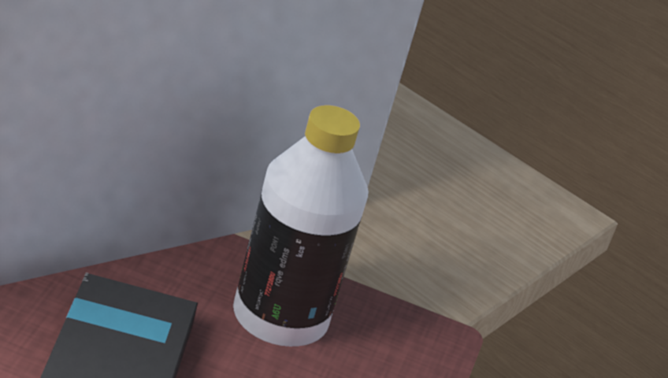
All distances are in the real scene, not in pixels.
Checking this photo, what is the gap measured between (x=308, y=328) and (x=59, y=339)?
0.157 meters

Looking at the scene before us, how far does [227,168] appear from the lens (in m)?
1.004

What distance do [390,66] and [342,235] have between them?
154 mm

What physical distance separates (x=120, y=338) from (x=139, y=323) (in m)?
0.018

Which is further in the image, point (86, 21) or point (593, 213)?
point (593, 213)

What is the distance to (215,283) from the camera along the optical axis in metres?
1.002

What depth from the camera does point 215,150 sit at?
987mm

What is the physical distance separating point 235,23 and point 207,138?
84mm

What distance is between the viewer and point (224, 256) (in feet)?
3.367

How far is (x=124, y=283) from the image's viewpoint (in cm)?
95.0

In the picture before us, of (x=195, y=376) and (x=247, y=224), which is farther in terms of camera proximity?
(x=247, y=224)

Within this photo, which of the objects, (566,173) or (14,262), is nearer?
(14,262)

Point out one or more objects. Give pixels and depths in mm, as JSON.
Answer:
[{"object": "bottle", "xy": [303, 233], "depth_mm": 918}]

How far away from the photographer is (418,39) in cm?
279.1

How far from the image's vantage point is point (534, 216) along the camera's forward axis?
1.145m

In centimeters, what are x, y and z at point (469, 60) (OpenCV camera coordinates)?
(24.0, -22.8, 277.4)

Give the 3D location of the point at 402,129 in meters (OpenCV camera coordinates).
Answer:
(0.053, -0.046, 1.198)

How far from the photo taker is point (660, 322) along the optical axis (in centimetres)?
228.6
